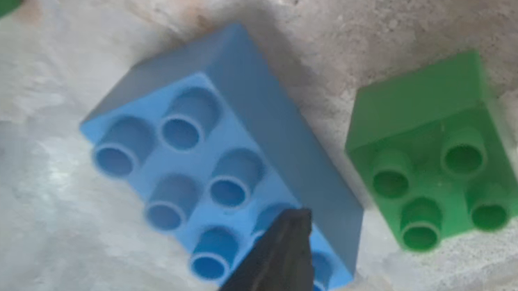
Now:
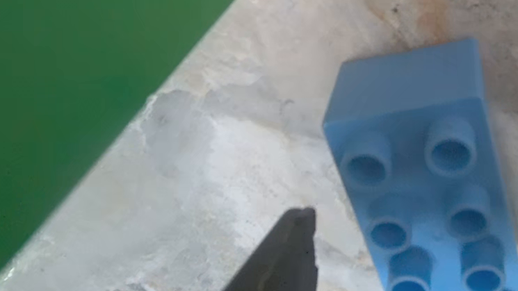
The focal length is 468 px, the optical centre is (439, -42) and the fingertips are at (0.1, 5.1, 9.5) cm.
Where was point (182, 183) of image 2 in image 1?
[39, 206]
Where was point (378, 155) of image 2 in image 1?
[117, 145]
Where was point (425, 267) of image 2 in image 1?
[227, 243]
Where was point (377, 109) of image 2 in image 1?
[121, 103]
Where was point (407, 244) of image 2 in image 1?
[190, 223]
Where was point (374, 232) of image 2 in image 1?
[149, 217]
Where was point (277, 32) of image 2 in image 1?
[64, 51]
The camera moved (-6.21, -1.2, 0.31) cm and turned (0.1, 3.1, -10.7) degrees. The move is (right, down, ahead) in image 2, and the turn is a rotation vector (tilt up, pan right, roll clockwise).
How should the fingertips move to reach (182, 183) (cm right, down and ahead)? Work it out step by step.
Match in image 1: (39, 206)
Lens distortion: small
Without the rotation = (39, 206) rotated by (-0.1, -3.1, 10.7) degrees = (-50, 135)
Disparity in x = -50 - 182 = -232 px
Pixels from centre = -50 - 439 = -489 px
Depth = (focal length * move right - pixels from centre * move ahead) / disparity = (468 * (-6.21) - (-489) * 0.31) / (-232) = (-2906.28 - (-151.59)) / (-232) = -2754.69 / (-232) = 11.9 cm
Right of the camera: about -6.5 cm
Down from the camera: about 5.3 cm
Offset = (right, down, depth) - fingertips = (-6.5, 5.3, 11.9) - (0.1, 5.1, 9.5) = (-6.6, 0.2, 2.4) cm
Between the fingers? no
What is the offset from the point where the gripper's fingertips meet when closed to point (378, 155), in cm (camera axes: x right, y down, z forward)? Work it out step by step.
Match in image 1: (117, 145)
Lens distortion: small
Without the rotation = (117, 145) rotated by (-0.1, -3.1, 10.7) degrees = (47, 86)
Disparity in x = 47 - 378 = -331 px
Pixels from centre = 47 - 439 = -392 px
Depth = (focal length * move right - pixels from centre * move ahead) / disparity = (468 * (-6.21) - (-392) * 0.31) / (-331) = (-2906.28 - (-121.52)) / (-331) = -2784.76 / (-331) = 8.4 cm
Right of the camera: about -1.1 cm
Down from the camera: about 3.3 cm
Offset = (right, down, depth) - fingertips = (-1.1, 3.3, 8.4) - (0.1, 5.1, 9.5) = (-1.2, -1.8, -1.1) cm
Between the fingers? no
